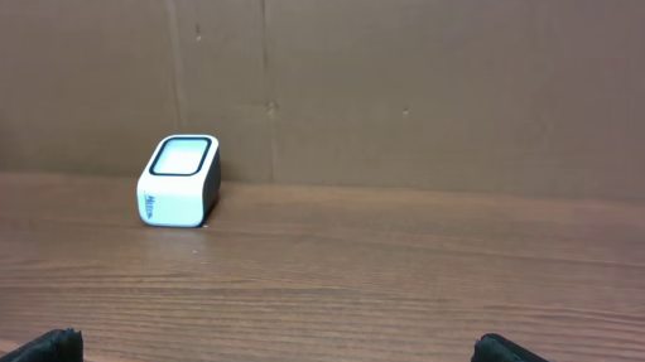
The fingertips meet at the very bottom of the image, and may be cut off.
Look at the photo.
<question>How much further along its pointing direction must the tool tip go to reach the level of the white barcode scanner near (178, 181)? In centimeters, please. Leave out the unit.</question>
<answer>40.5</answer>
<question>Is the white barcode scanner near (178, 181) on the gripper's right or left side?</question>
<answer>left</answer>
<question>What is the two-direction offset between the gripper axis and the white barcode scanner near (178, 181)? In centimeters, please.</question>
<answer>left by 12.7, then down by 11.6</answer>
